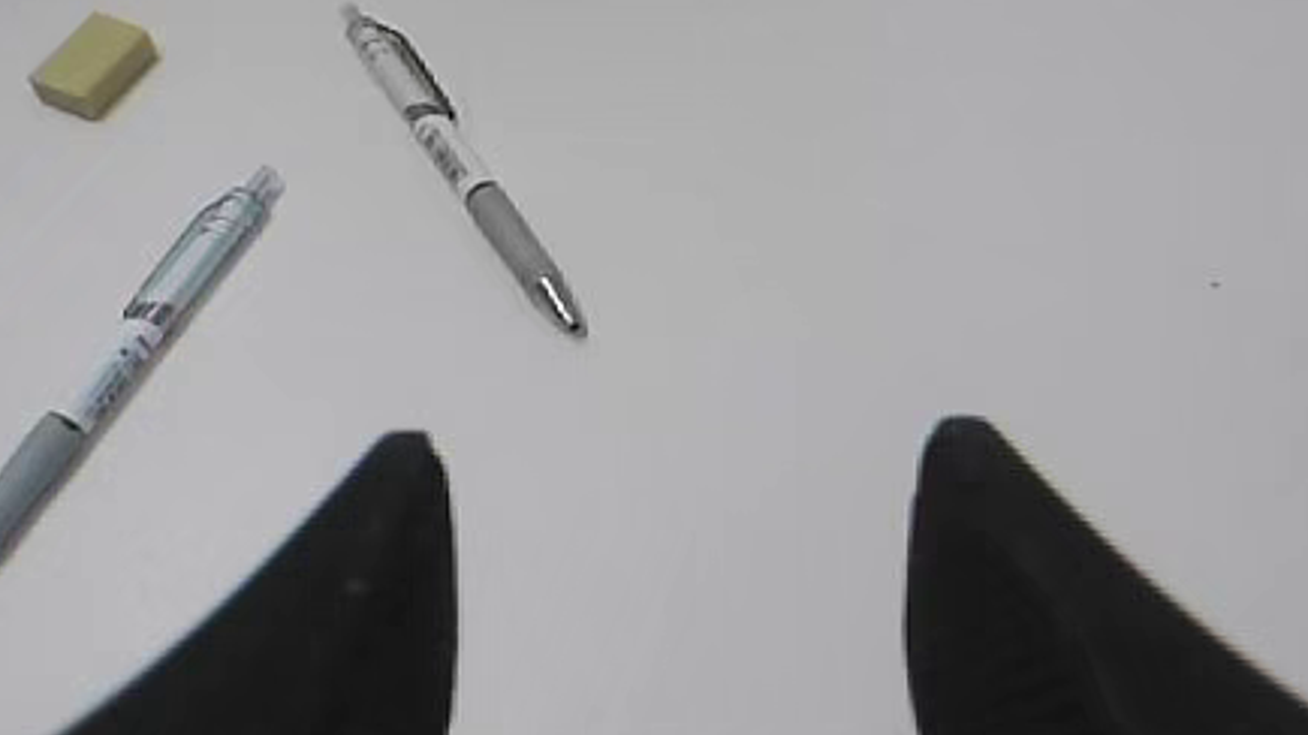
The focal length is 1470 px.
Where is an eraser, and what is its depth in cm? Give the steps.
Pixel: (97, 64)
Endpoints: (54, 107), (133, 29)
Apparent span = sqrt((133 - 54)^2 + (107 - 29)^2) = 111 px
Physical span ≈ 3.3 cm
Depth = focal length * physical span / apparent span = 1470 * 3.3 / 111 = 43.7 cm
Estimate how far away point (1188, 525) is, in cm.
36.5
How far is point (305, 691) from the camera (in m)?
0.08
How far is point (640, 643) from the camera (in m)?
0.35
